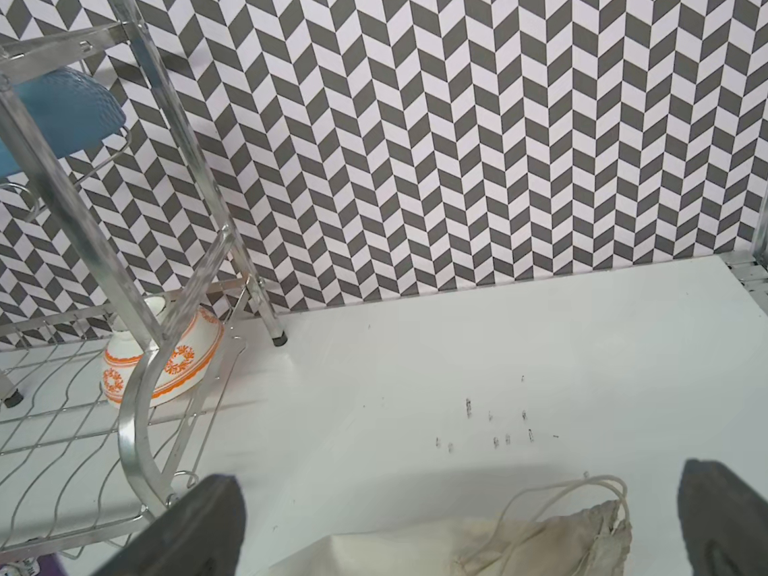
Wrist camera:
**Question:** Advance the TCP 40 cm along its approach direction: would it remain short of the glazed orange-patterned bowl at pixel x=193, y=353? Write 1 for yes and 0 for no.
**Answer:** 0

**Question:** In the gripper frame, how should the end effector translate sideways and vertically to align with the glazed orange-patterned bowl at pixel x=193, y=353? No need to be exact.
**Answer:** It's 24 cm left and 23 cm down in the gripper's frame.

